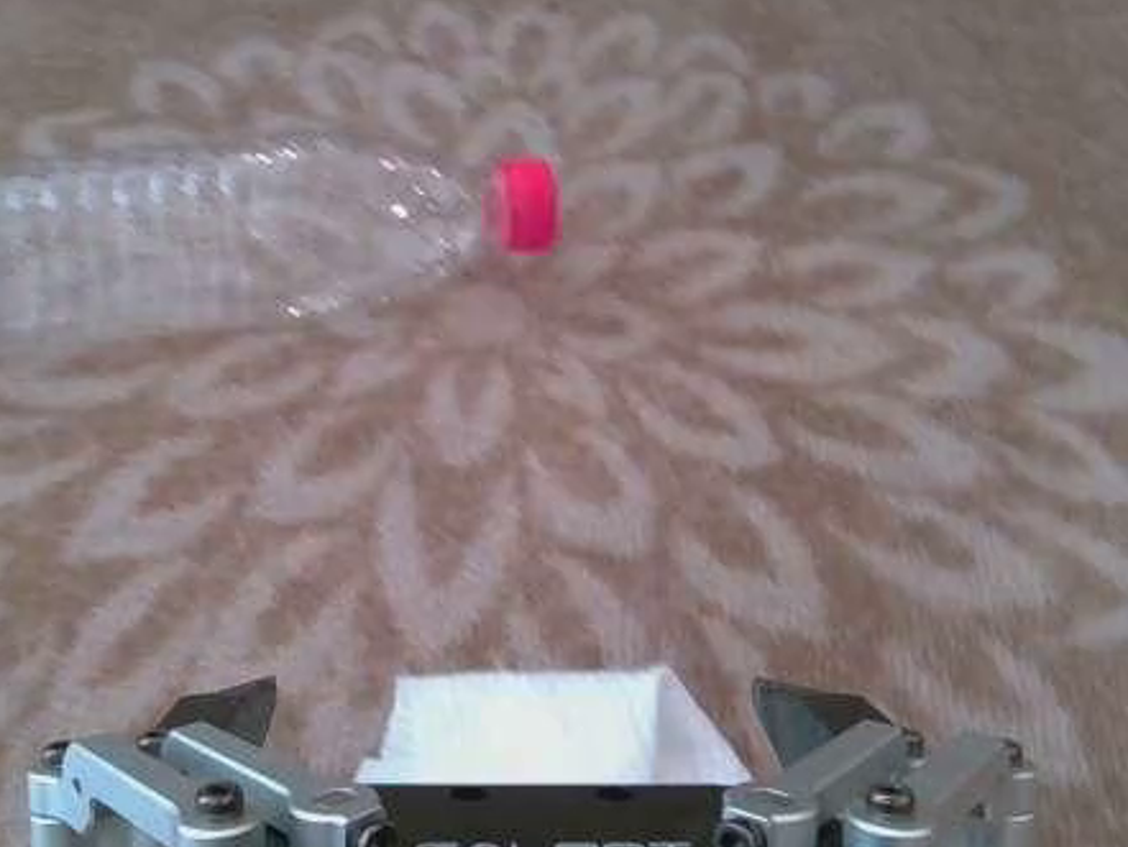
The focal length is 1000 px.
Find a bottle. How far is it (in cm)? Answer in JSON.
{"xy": [175, 234], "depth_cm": 35.8}
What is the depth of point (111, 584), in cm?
28.7
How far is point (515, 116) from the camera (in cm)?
42.7
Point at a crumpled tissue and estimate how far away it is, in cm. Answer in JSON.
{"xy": [546, 722], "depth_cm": 25.1}
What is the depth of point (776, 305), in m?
0.35
